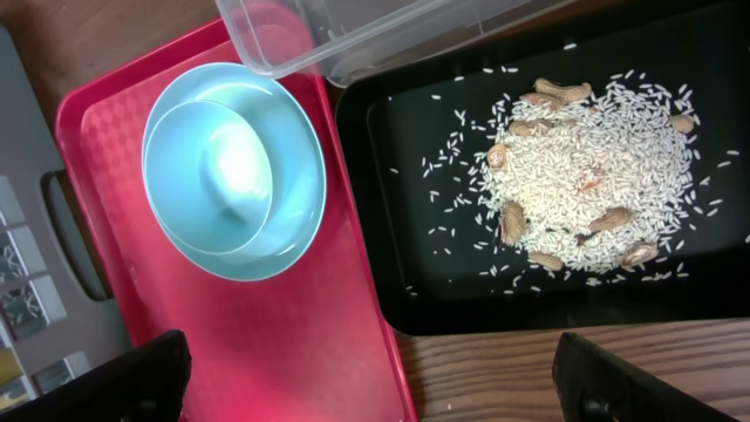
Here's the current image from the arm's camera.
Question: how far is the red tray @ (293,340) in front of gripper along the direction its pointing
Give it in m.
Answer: Around 0.20 metres

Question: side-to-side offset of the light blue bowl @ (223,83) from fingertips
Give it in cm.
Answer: 12 centimetres to the left

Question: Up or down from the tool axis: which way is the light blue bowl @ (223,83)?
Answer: Up

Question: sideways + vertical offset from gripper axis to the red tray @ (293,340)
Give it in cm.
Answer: 8 centimetres to the left, 19 centimetres down

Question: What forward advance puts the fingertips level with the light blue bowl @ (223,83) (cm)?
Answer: Around 26 centimetres

